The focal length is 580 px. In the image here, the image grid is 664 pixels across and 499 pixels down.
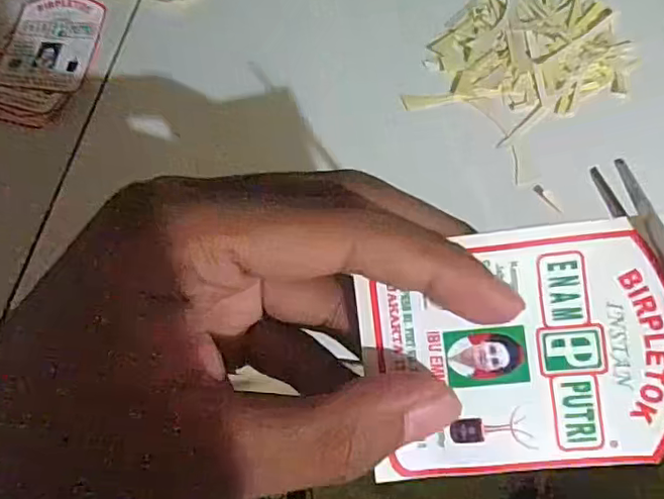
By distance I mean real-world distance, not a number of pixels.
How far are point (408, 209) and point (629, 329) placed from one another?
5.9 centimetres

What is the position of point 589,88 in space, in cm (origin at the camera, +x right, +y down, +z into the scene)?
(14.9, -9.3, 32.7)

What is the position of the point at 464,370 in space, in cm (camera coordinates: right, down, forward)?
(3.3, 3.0, 14.5)

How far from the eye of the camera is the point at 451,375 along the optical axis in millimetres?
146

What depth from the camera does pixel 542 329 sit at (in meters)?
0.142

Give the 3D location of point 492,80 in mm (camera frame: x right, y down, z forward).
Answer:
(94, -99, 331)

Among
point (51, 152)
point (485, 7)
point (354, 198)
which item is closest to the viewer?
point (354, 198)

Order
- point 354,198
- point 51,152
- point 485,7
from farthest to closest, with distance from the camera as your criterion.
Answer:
1. point 485,7
2. point 51,152
3. point 354,198

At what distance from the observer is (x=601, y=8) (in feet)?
1.167

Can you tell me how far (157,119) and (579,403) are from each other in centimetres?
26.4

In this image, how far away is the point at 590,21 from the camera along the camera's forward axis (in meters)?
0.350

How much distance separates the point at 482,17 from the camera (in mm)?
355

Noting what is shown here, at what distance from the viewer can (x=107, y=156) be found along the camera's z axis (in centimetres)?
30.7

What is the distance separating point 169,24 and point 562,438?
328 mm

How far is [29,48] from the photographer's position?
33.1cm

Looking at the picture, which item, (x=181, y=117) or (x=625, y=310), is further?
(x=181, y=117)

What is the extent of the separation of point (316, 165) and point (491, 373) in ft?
0.618

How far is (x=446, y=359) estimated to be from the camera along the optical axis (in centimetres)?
14.6

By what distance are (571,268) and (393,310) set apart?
0.044 meters

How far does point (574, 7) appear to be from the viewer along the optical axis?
35.8 cm

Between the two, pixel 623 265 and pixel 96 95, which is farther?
pixel 96 95

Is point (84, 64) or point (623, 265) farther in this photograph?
point (84, 64)

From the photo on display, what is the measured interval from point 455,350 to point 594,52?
0.887 feet
